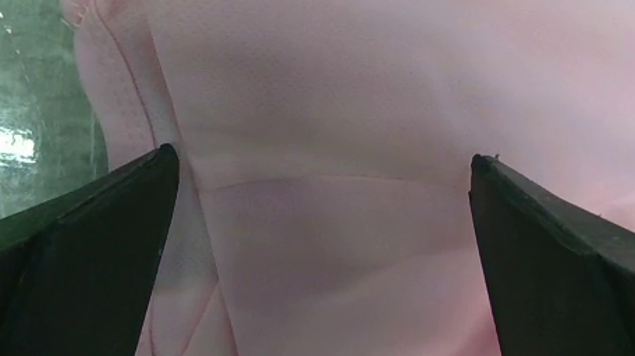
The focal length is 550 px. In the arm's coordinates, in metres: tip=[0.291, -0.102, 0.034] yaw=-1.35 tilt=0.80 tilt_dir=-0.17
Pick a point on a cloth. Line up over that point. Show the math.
Cloth: at (325, 64)
Going straight down, the gripper lands at: (311, 155)
Error right in the picture ≈ 0.002 m
Error up in the picture ≈ 0.027 m
Picture right, in the arm's axes = (cos(yaw), sin(yaw)) = (cos(-1.35), sin(-1.35)) = (0.219, -0.976)
Picture up, in the arm's axes = (-sin(yaw), cos(yaw)) = (0.976, 0.219)
Move = error right × picture right + error up × picture up = 0.002 × (0.219, -0.976) + 0.027 × (0.976, 0.219) = (0.027, 0.004) m
New position = tip + move = (0.291, -0.102) + (0.027, 0.004) = (0.318, -0.098) m
Length of the move = √(0.027² + 0.004²) = 0.027 m
Lined up already (within 0.02 m)? 0.027 ≥ 0.02, so no
